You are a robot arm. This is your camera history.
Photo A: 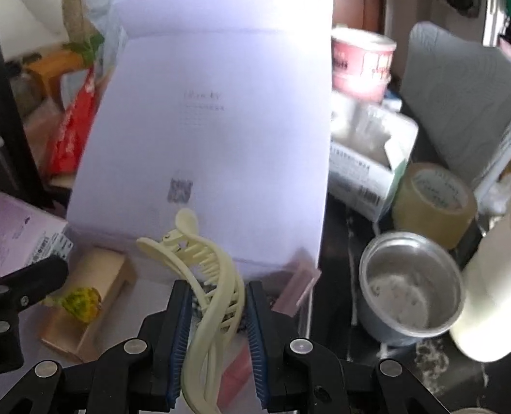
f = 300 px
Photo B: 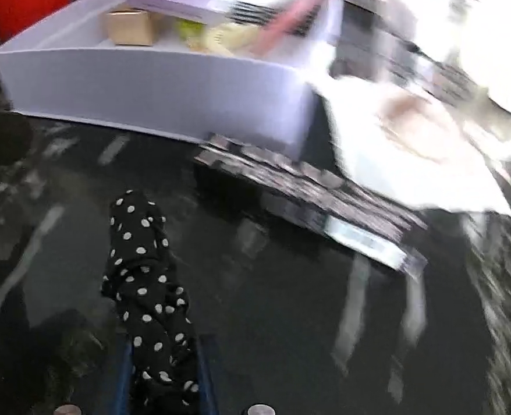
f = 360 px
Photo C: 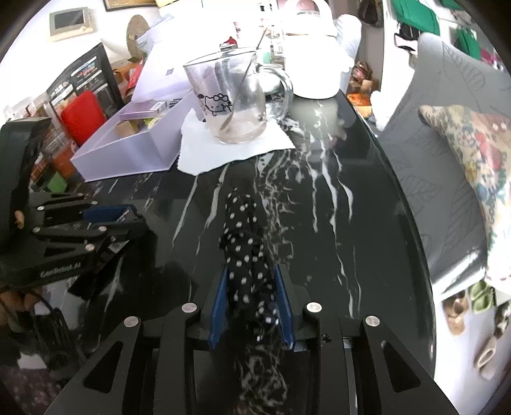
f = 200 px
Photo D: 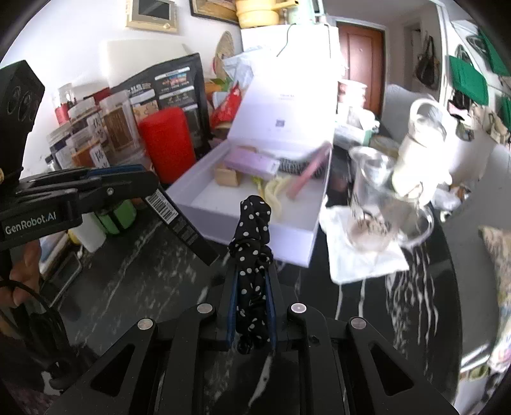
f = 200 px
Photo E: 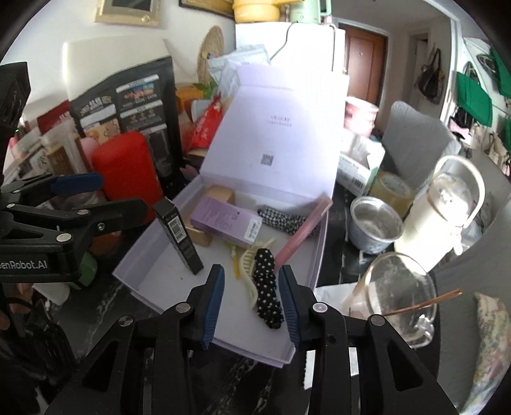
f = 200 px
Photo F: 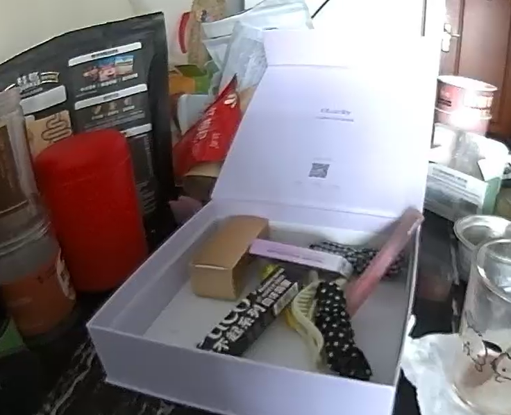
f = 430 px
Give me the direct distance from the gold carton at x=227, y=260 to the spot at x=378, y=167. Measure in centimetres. Approximately 18.2 cm
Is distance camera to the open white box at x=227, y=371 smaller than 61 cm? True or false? True
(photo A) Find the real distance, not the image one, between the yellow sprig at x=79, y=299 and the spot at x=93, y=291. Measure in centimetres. Approximately 1.3 cm
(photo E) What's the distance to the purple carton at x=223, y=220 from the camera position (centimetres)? Approximately 25.8 cm
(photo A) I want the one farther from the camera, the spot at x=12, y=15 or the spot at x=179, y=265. The spot at x=12, y=15
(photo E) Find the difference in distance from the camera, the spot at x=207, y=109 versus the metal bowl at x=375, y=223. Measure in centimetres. Approximately 8.1 cm
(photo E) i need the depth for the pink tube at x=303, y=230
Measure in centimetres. Approximately 25.2 cm
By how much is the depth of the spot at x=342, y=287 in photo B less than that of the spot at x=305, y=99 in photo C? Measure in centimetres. 13.3 cm
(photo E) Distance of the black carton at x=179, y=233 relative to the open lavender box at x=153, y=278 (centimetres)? Approximately 10.7 cm
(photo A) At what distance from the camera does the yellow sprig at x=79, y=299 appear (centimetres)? Approximately 17.4 cm
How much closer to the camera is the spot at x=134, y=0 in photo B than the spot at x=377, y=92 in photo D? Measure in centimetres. 226.2 cm
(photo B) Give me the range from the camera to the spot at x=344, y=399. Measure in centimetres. Approximately 11.7 cm
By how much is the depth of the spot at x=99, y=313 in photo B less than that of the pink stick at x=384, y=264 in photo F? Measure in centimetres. 22.2 cm
